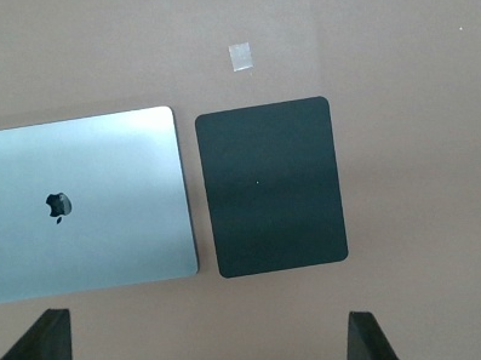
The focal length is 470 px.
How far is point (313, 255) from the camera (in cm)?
59.0
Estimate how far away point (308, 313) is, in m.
0.60
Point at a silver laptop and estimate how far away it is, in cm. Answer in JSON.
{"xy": [64, 206], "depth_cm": 57.0}
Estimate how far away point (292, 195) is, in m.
0.58
